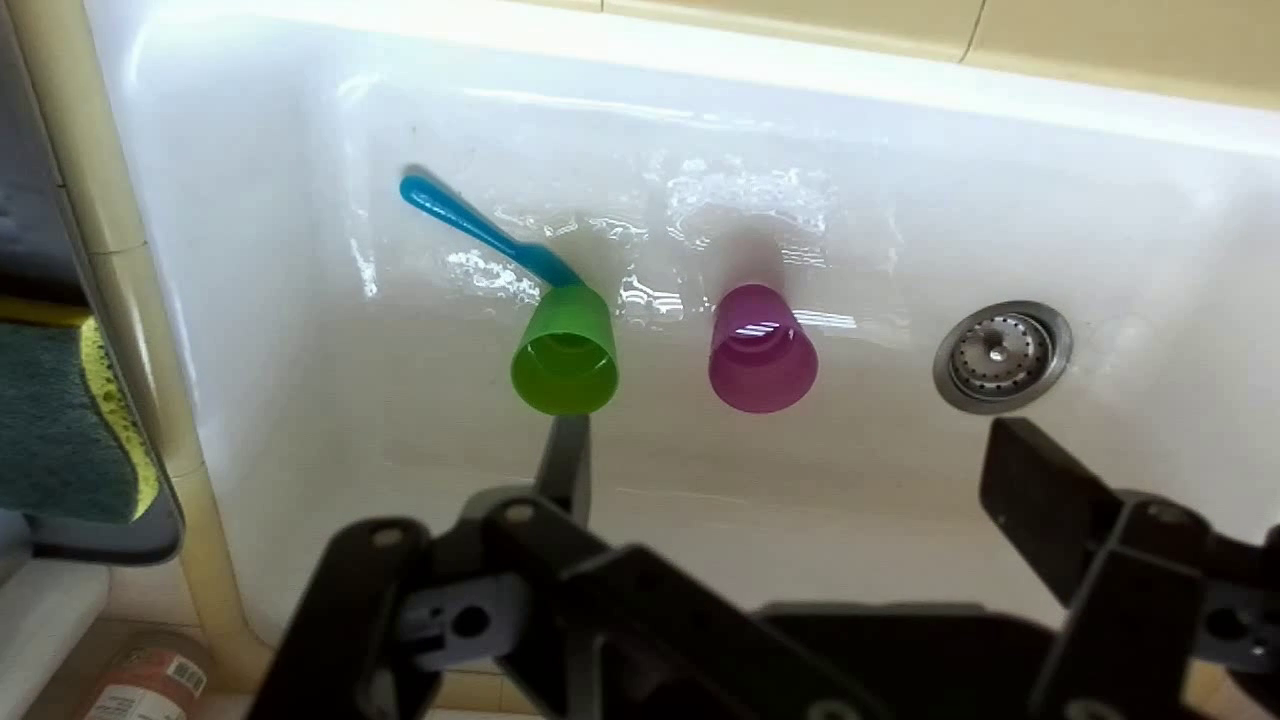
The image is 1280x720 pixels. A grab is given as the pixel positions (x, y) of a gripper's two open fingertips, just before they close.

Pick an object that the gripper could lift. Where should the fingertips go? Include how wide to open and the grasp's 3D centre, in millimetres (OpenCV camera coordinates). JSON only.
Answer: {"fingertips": [[698, 366], [823, 354]], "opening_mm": 90, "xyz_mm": [83, -1, 531]}

